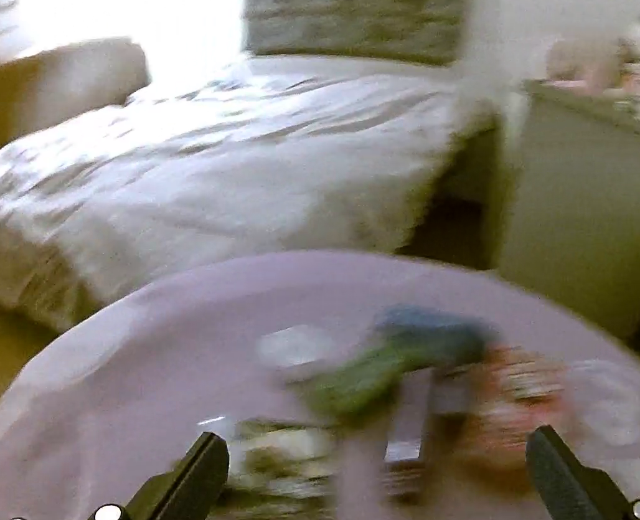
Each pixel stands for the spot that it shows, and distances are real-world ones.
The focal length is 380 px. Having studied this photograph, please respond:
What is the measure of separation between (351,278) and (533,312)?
16.6 cm

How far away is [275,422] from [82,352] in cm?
16.4

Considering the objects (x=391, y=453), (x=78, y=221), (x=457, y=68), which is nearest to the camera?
(x=391, y=453)

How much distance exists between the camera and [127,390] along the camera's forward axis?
225 millimetres

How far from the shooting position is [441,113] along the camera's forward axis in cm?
134.7

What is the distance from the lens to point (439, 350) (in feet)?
0.739

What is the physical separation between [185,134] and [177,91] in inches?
35.18

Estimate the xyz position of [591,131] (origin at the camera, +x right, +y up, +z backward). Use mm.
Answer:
(461, 256, -532)

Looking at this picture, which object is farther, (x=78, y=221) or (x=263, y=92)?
(x=263, y=92)

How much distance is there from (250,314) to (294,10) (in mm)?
2080

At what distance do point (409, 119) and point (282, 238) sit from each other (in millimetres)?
1003

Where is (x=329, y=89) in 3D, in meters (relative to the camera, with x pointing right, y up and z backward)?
(0.021, 0.832, -1.741)

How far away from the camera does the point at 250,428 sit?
205 millimetres

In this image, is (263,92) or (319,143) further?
(263,92)

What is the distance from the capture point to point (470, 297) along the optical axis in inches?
12.39

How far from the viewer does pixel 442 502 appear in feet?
0.535

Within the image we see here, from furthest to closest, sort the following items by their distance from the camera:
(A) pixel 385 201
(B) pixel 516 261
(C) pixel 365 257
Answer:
(A) pixel 385 201 → (B) pixel 516 261 → (C) pixel 365 257

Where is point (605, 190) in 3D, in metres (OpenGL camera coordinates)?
(0.514, 0.155, -0.562)

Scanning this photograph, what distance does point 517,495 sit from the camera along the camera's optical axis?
16.1 cm

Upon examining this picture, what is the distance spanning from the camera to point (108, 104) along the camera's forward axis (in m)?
2.072

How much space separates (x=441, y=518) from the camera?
0.155 metres

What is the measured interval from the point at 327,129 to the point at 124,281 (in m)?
0.988

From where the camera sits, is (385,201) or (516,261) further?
(385,201)
